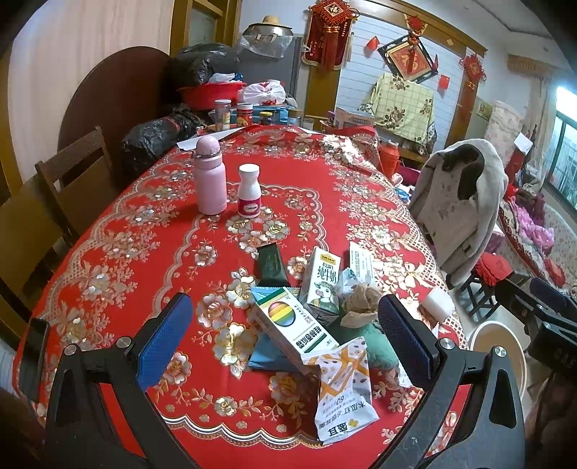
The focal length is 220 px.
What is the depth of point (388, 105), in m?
2.19
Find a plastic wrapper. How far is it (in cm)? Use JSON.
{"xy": [193, 65], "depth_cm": 91.8}
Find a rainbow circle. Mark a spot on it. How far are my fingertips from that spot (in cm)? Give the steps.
Where the fingertips would meet: pixel (285, 293), depth ≈ 13.1 cm
Rainbow circle: pixel (281, 313), depth ≈ 24.4 cm
Ahead = object depth − fingertip depth = 24.4 − 13.1 = 11.3 cm
Right of the fingertips ≈ -0.4 cm
Down from the fingertips ≈ 5.4 cm
Total distance = √(ahead² + right² + down²) = √(11.3² + (-0.4)² + 5.4²) = 12.5 cm
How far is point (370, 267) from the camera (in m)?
0.36
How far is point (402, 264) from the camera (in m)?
0.40
